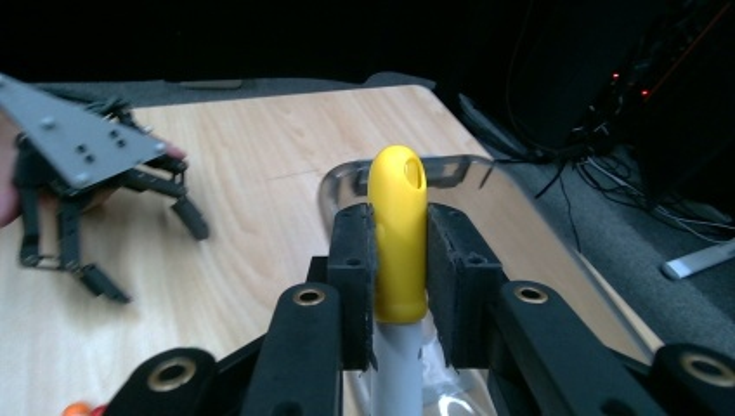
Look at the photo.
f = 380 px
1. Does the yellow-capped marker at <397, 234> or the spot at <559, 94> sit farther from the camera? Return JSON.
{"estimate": "spot at <559, 94>"}
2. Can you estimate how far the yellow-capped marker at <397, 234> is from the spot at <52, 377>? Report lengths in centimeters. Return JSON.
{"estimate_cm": 29.1}
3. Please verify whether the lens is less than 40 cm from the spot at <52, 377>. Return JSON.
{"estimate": true}
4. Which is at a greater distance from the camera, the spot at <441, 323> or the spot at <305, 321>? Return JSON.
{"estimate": "spot at <441, 323>"}
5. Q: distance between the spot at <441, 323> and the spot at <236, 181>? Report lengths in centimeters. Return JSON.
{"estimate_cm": 36.0}
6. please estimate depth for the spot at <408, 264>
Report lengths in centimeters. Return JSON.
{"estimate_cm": 10.1}
